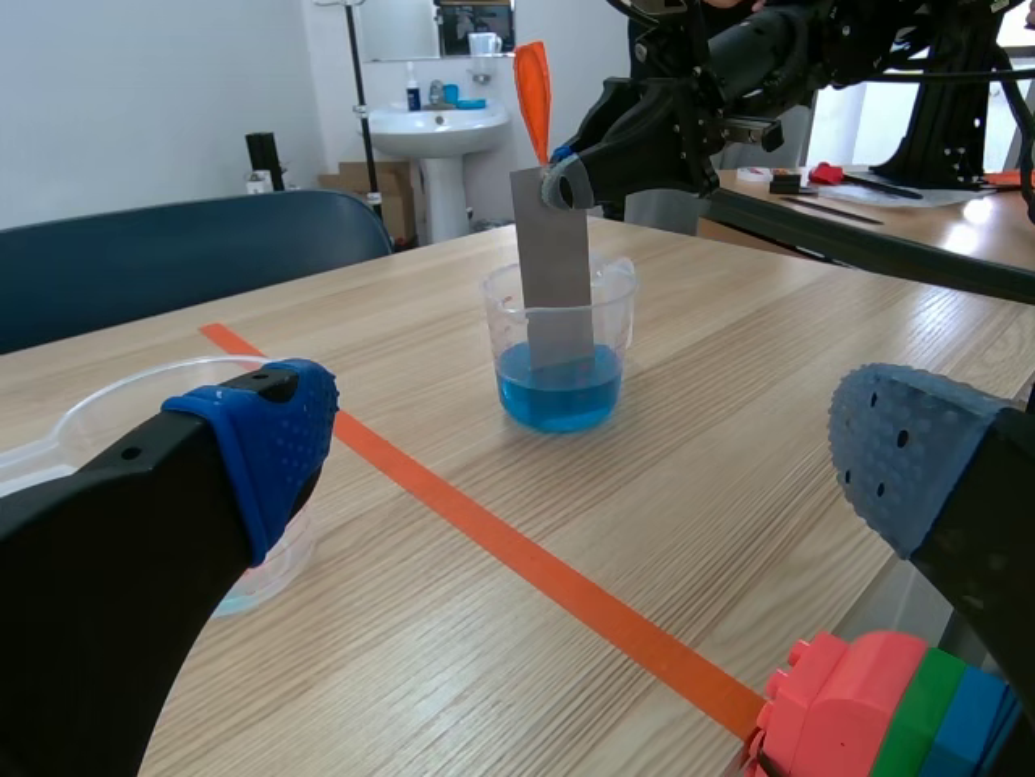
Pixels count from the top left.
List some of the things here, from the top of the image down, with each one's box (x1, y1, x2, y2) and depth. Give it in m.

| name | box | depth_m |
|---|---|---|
| white mug | [467, 32, 503, 57] | 2.502 |
| white pedestal sink | [370, 105, 509, 243] | 2.337 |
| cardboard box | [319, 162, 417, 243] | 2.645 |
| gray rectangular strip | [511, 168, 594, 369] | 0.352 |
| dark blue chair | [0, 191, 391, 353] | 0.599 |
| clear measuring cup | [482, 259, 637, 432] | 0.363 |
| orange tape strip | [201, 324, 763, 740] | 0.225 |
| clear plastic container | [0, 356, 315, 615] | 0.253 |
| colorful toy block | [758, 633, 927, 777] | 0.178 |
| colorful toy block | [870, 649, 967, 777] | 0.164 |
| colorful toy block | [920, 667, 1008, 777] | 0.160 |

